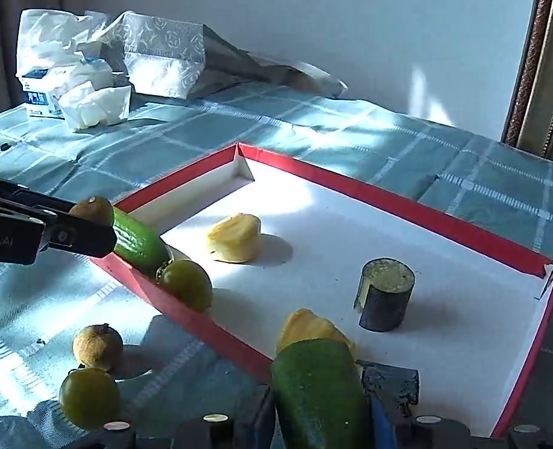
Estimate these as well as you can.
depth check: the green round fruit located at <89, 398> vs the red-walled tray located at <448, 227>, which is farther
The red-walled tray
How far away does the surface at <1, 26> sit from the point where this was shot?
96.6 centimetres
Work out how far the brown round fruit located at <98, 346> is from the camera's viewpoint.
24.2 centimetres
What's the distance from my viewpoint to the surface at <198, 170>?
41.4 centimetres
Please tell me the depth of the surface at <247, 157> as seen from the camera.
44.2 centimetres
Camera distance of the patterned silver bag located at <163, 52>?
64.8 centimetres
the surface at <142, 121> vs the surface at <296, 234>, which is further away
The surface at <142, 121>
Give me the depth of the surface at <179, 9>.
97.2 centimetres
